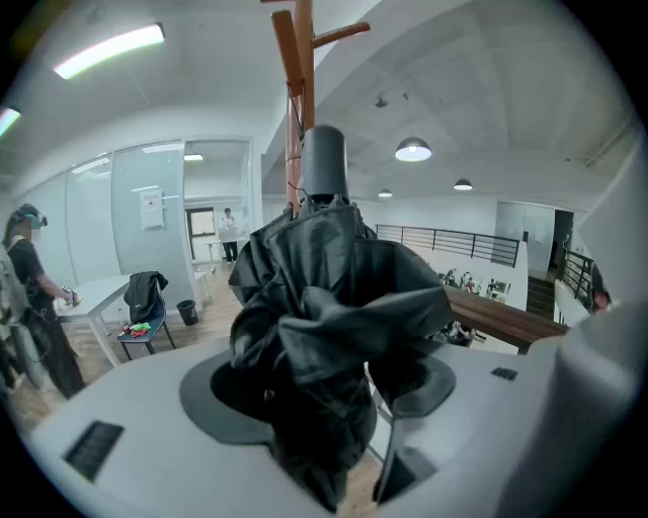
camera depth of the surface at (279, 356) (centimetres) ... 6
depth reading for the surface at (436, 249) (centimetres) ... 409
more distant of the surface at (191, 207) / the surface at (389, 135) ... surface at (191, 207)
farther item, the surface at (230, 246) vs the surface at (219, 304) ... surface at (230, 246)
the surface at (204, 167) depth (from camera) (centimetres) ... 299
